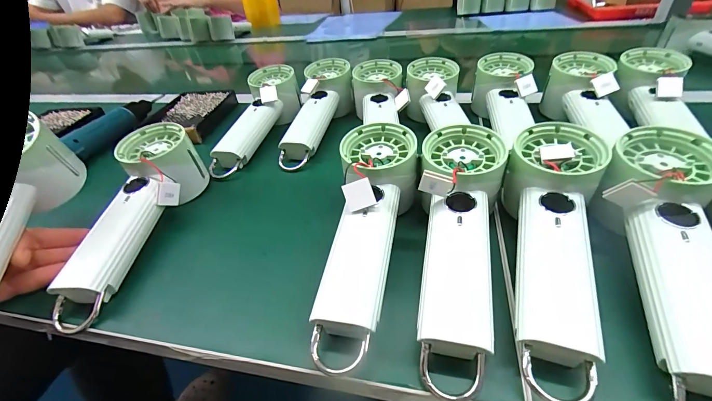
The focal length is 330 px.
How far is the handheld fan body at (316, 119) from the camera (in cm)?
43.1
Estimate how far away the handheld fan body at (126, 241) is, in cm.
29.8
